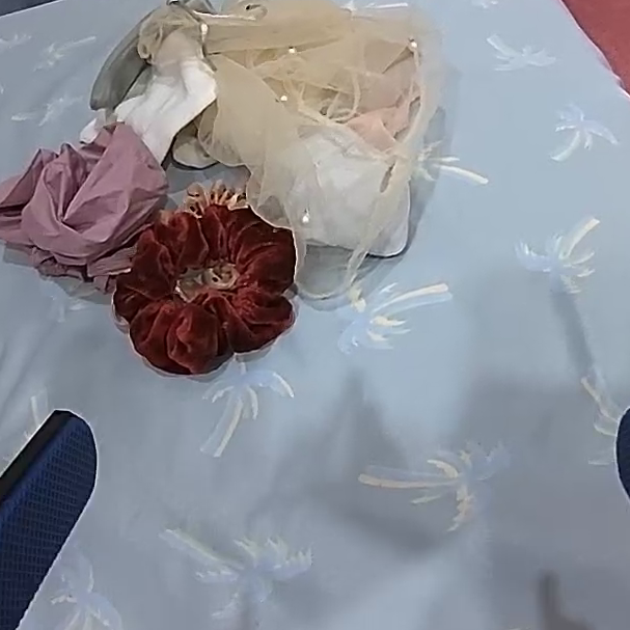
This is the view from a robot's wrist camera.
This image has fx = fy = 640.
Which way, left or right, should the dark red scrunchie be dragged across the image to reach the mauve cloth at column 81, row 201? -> left
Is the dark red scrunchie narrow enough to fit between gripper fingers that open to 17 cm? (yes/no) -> yes
